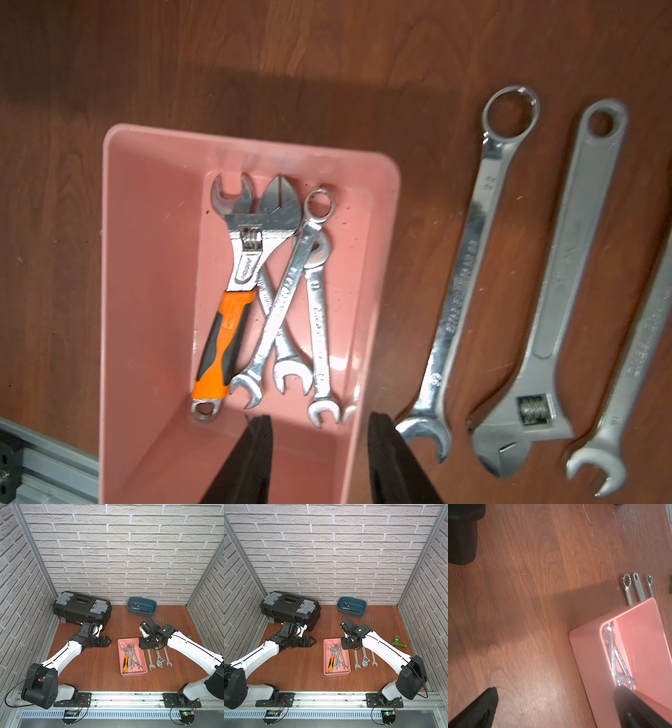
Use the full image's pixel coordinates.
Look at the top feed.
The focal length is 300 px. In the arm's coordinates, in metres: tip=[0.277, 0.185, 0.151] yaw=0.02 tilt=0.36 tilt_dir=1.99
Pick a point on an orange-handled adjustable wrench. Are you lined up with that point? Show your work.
Orange-handled adjustable wrench: at (228, 325)
Where the gripper would land: (356, 313)
Gap right in the picture ≈ -0.100 m
Gap up in the picture ≈ -0.012 m
Picture right, in the arm's axes = (cos(yaw), sin(yaw)) = (cos(0.02), sin(0.02)) = (1.000, 0.020)
Picture up, in the arm's axes = (-sin(yaw), cos(yaw)) = (-0.020, 1.000)
Move = gap right * picture right + gap up * picture up = -0.100 * (1.000, 0.020) + (-0.012) * (-0.020, 1.000) = (-0.100, -0.014) m
Goal = tip + move = (0.277, 0.185) + (-0.100, -0.014) = (0.177, 0.171) m
Distance to move = sqrt((-0.100)^2 + (-0.014)^2) = 0.101 m
Lined up (within 0.02 m)? 0.101 >= 0.02, so no
